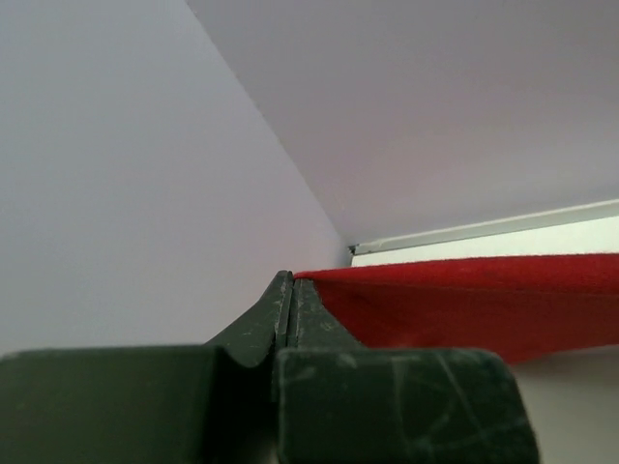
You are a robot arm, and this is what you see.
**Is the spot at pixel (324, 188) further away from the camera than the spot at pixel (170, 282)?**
Yes

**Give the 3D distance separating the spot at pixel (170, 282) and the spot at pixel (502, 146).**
20.4 inches

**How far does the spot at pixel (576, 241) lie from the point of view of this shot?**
23.1 inches

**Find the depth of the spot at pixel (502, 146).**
23.0 inches

